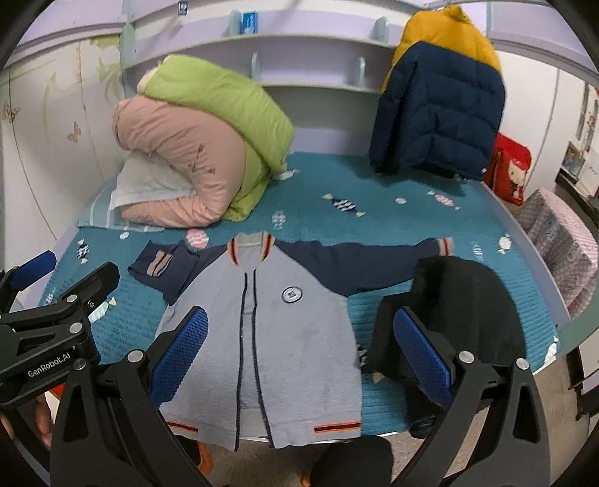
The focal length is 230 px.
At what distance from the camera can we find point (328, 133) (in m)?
1.074

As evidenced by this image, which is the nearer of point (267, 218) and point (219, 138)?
point (219, 138)

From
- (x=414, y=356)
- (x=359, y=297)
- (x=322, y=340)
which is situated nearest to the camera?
(x=414, y=356)

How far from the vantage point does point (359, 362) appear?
0.434 meters

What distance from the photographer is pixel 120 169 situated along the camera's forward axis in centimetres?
89.0

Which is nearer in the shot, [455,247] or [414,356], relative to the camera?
[414,356]

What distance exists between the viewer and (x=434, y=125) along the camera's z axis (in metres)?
0.713

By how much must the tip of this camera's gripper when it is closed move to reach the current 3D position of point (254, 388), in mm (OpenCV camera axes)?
(-89, 247, 253)

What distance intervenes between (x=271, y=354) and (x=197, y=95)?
74.0 centimetres

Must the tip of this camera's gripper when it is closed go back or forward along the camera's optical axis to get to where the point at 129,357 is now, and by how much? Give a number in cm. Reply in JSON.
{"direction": "back", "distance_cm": 6.7}

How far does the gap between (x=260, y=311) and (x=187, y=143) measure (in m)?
0.495

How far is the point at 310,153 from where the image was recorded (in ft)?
3.706

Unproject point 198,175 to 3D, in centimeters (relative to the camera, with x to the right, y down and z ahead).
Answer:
(-29.4, -19.8, 60.5)

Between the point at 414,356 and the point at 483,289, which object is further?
the point at 483,289

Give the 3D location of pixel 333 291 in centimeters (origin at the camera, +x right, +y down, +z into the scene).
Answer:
(8.3, 11.8, 55.9)

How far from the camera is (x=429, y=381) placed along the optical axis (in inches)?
2.81

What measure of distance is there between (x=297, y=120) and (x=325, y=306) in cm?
91.0

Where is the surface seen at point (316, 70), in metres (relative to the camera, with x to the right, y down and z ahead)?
(0.075, -0.777, 0.822)

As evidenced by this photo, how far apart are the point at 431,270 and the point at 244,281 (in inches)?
17.14

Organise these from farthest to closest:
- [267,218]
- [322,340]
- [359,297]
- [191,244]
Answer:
1. [267,218]
2. [191,244]
3. [359,297]
4. [322,340]

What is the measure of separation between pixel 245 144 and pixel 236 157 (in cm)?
6.0

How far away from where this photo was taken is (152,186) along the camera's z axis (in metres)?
0.631

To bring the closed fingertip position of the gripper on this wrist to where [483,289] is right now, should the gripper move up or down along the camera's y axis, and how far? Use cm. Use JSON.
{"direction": "down", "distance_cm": 4.2}

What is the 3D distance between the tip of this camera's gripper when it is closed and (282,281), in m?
0.458

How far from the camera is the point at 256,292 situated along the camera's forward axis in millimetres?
554

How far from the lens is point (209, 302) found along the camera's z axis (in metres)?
0.522

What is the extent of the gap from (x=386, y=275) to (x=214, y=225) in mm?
557
